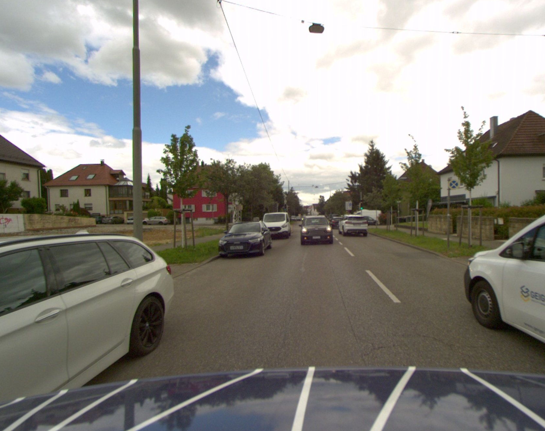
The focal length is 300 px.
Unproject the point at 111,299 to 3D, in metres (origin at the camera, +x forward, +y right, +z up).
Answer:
(3.28, -1.60, -0.86)

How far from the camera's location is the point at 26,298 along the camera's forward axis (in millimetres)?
2505

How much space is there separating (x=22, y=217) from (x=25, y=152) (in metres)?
11.1

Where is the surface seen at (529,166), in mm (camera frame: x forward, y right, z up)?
(23641, 23079, 4432)

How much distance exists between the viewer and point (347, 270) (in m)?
8.69

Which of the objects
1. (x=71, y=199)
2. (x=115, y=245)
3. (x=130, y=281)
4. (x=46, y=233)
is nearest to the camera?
(x=130, y=281)

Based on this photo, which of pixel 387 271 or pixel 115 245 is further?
pixel 115 245

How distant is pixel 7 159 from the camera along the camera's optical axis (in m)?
40.0

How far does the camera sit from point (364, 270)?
867 cm

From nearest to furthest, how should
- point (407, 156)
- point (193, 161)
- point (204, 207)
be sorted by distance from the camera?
point (193, 161)
point (407, 156)
point (204, 207)

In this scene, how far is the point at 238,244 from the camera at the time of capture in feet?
38.7

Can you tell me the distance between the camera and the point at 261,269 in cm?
965

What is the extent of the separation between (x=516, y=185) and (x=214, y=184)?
25783 millimetres

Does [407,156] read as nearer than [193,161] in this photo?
No

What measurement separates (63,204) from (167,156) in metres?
63.2

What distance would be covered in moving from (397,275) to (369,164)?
51200mm

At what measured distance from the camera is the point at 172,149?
12.7 metres

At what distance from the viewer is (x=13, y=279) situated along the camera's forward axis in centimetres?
252

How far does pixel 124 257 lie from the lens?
397 cm

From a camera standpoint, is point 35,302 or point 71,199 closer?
point 35,302

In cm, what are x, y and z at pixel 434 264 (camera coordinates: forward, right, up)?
(946, 560, -167)

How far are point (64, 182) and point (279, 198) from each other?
138 feet

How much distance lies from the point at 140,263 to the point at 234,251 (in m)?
7.72
